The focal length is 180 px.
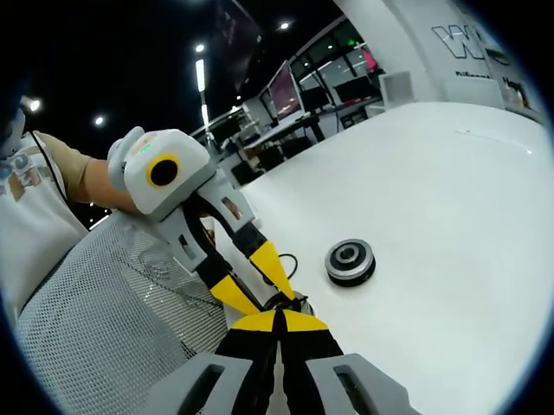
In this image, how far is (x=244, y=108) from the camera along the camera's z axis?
390.1 cm

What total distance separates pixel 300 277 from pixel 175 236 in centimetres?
12.4

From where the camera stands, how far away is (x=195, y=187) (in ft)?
0.511

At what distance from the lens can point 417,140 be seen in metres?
0.286

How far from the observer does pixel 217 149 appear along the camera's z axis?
11.414ft

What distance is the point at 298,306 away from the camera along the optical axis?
0.415 feet

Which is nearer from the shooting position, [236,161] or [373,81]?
[373,81]

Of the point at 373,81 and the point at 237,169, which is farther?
the point at 237,169

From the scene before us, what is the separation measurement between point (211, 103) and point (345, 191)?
4567mm

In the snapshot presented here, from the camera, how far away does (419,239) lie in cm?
13.3

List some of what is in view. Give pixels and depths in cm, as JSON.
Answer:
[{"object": "held wheel", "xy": [296, 303], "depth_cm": 12.9}]

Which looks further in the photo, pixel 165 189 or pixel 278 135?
pixel 278 135

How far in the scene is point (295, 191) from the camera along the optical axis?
34.5 centimetres

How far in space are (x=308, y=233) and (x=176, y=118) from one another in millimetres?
4370

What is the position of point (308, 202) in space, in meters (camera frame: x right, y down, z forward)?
(0.047, -0.026, 0.288)

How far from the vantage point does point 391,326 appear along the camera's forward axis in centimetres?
9.2

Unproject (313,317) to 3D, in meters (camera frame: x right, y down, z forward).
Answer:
(0.019, 0.055, 0.090)

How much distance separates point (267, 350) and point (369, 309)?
9.0 cm
